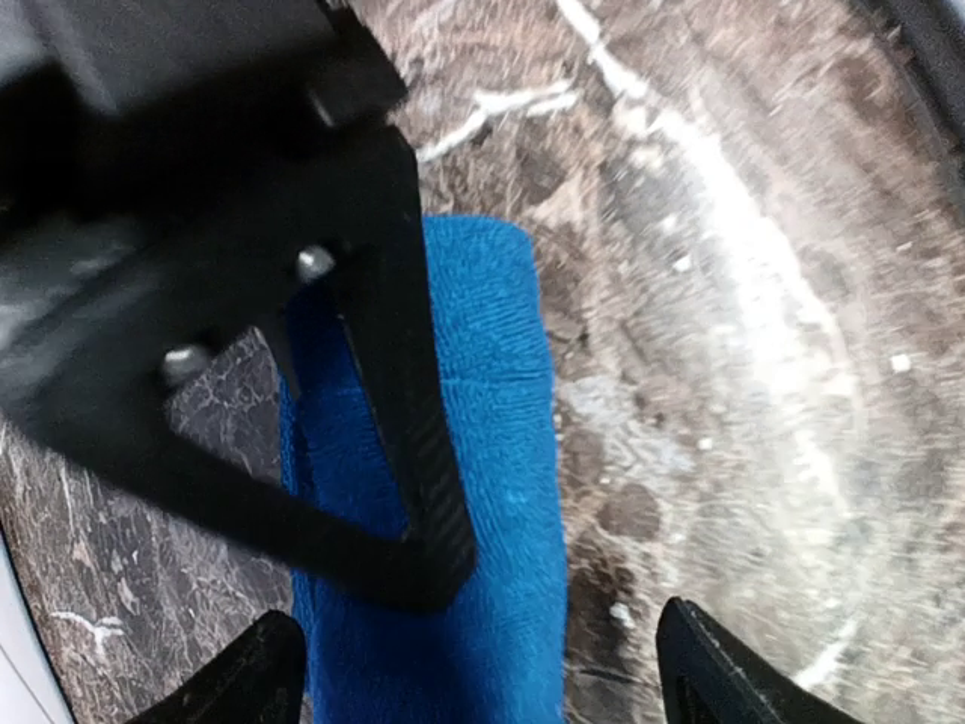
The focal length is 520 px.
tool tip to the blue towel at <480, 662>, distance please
0.5 cm
